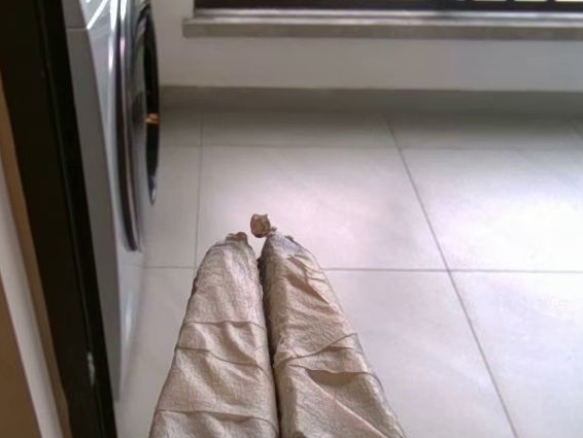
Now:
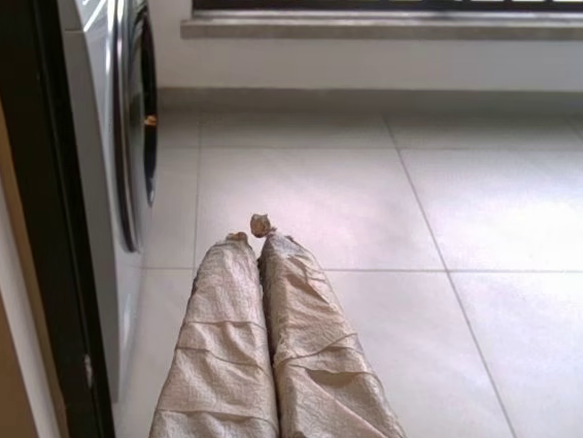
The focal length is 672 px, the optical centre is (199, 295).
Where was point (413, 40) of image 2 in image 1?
[416, 40]
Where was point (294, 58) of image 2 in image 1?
[295, 57]
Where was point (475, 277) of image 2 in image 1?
[476, 277]
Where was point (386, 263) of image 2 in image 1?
[388, 262]
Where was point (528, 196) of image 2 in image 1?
[530, 196]
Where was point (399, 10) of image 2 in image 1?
[401, 10]
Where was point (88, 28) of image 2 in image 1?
[91, 26]
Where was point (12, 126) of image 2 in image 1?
[16, 123]
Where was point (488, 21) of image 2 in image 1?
[491, 20]
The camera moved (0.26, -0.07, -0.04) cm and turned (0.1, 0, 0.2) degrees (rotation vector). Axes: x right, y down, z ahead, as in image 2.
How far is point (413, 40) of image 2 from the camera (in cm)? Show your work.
In image 1: (416, 40)
Lens distortion: small
Corrected for the turn = (416, 40) rotated by (-0.1, 0, -0.2) degrees = (415, 41)
Disparity in x = 415 - 413 = 2 px, too small to triangulate
Depth by eye ≈ 189.3 cm
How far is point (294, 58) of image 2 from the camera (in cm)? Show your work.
In image 1: (295, 57)
Lens distortion: small
Corrected for the turn = (295, 57) rotated by (-0.1, 0, -0.2) degrees = (294, 58)
Disparity in x = 294 - 294 = 0 px, too small to triangulate
Depth by eye ≈ 193.8 cm
